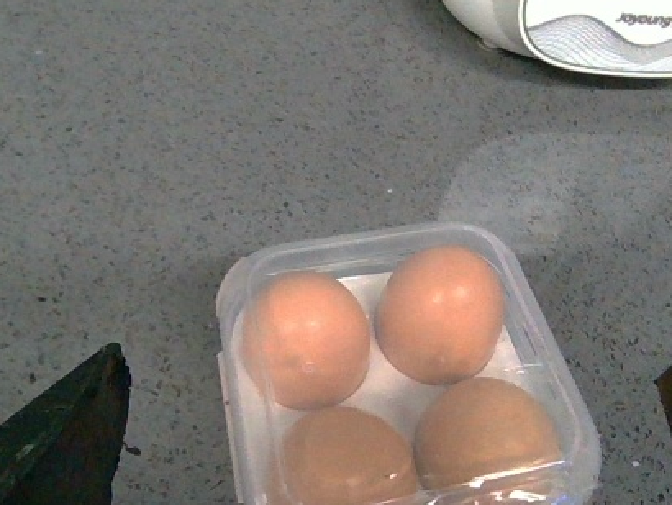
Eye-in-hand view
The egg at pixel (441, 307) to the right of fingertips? yes
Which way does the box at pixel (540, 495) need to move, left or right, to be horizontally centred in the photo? left
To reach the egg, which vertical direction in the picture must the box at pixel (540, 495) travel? up
